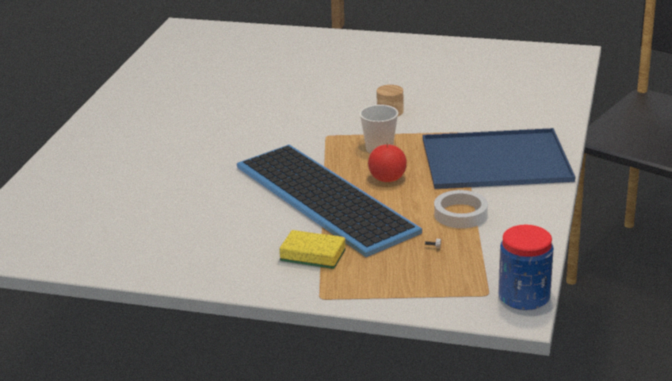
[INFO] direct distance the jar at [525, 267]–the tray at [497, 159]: 2 feet
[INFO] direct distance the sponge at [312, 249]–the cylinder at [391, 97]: 2 feet
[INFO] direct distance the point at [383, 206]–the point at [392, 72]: 2 feet
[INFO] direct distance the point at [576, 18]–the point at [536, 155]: 10 feet
